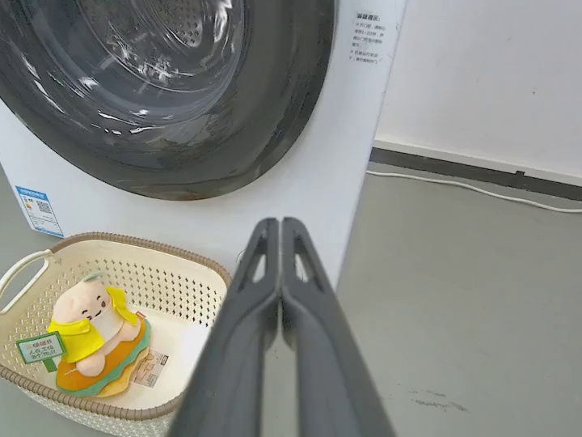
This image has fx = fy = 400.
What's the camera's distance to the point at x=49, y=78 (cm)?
approx. 51 cm
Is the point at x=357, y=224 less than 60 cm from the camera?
no
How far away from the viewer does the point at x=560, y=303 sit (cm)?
approx. 78 cm
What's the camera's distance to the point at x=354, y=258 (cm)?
approx. 83 cm
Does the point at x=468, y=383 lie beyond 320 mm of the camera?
yes
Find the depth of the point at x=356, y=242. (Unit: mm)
approx. 860 mm
